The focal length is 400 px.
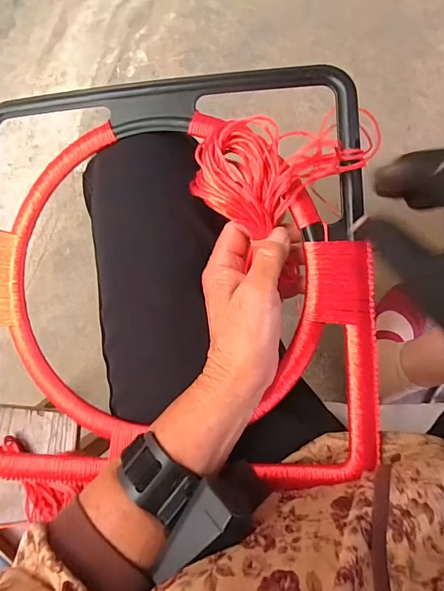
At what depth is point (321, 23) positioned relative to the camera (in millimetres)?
853

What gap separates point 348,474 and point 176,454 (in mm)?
133

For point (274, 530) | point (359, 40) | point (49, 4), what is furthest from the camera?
point (49, 4)

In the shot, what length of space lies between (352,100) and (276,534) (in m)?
0.31

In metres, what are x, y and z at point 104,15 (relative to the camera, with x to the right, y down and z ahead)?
(-0.280, -0.670, 0.914)

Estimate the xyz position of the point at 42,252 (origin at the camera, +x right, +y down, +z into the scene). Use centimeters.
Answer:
(-40.4, -9.7, 88.9)

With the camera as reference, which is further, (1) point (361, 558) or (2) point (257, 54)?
(2) point (257, 54)

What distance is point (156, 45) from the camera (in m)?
0.89

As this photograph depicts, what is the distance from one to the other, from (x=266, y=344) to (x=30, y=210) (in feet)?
0.77

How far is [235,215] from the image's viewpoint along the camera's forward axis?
0.31m

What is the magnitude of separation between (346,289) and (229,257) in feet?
0.30

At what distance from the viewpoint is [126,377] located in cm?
33.5

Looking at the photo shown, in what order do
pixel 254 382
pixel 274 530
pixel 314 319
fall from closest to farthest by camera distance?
pixel 274 530 < pixel 254 382 < pixel 314 319

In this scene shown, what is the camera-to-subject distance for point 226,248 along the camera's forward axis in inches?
12.28

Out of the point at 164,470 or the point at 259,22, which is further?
the point at 259,22

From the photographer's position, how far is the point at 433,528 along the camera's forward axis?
0.25m

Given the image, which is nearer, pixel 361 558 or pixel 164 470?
pixel 361 558

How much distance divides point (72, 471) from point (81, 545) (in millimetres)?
91

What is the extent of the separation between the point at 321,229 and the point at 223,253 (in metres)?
0.08

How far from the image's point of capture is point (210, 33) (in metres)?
0.89

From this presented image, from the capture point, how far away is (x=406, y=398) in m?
0.61

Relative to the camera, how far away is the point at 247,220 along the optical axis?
30.8cm

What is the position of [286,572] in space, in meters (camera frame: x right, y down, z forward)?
(0.032, 0.139, 0.216)
